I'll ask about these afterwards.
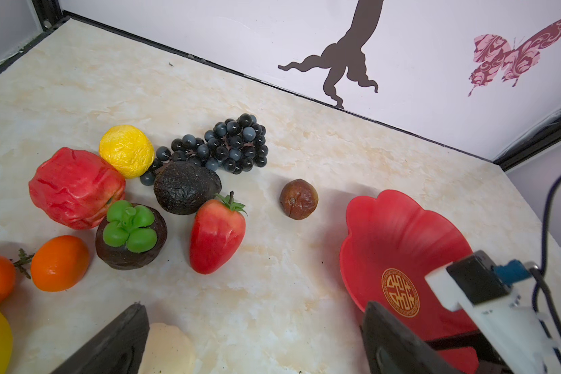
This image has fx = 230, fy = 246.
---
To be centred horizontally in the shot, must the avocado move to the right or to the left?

right

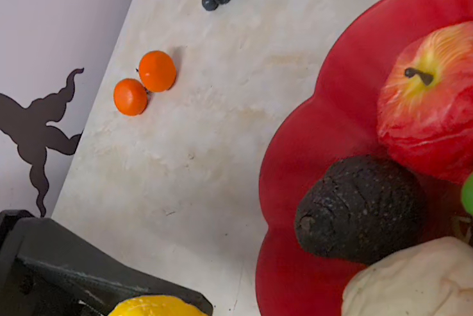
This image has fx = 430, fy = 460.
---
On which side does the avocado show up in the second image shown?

right

